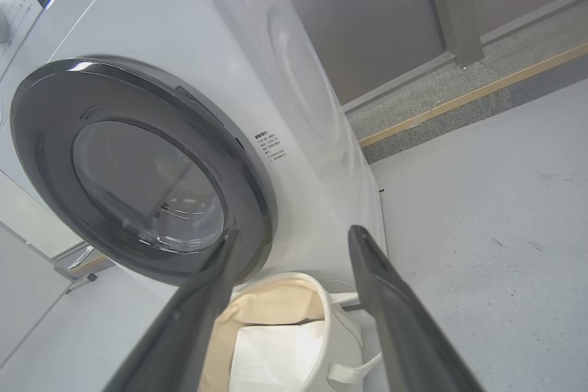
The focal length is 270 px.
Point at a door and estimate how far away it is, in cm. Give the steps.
Position in the image: (46, 152)
Opposite edges: (30, 74), (256, 272)
Span in pixels = √((256 − 30)² + (272 − 74)²) = 300 px
True span ≈ 46.7 cm
Depth = focal length × true span / span in pixels = 270 × 46.7 / 300 = 42.0 cm
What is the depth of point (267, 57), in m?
0.392
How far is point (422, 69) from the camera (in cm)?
111.9
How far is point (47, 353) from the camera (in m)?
1.416
